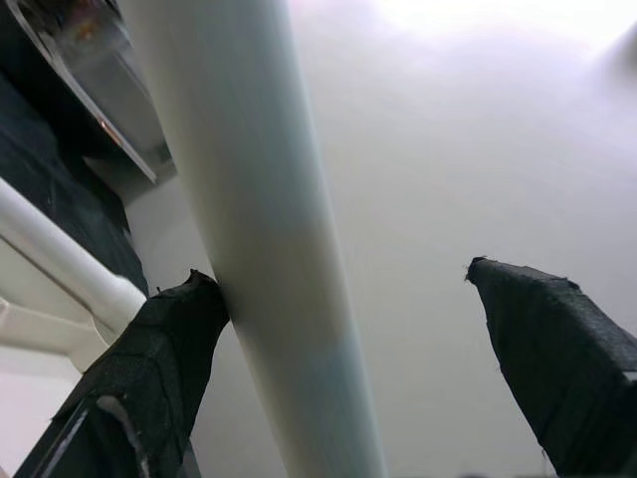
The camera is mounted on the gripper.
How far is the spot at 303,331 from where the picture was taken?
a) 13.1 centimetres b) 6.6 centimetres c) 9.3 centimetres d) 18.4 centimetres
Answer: c
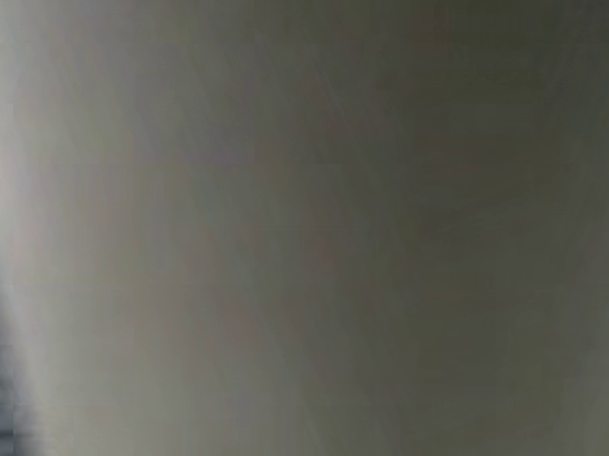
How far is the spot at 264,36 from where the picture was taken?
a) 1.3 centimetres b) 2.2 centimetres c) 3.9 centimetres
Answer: c
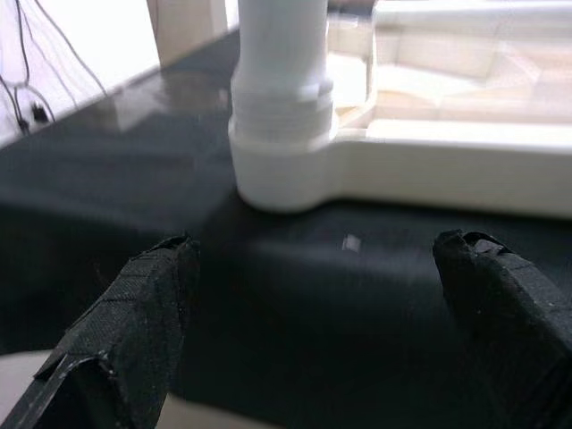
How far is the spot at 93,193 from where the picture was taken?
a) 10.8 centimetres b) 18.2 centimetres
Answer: b
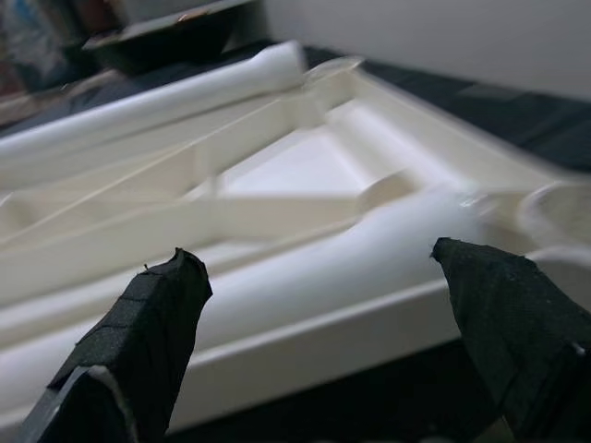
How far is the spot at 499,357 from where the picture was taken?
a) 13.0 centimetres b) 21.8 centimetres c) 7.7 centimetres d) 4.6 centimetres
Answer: c
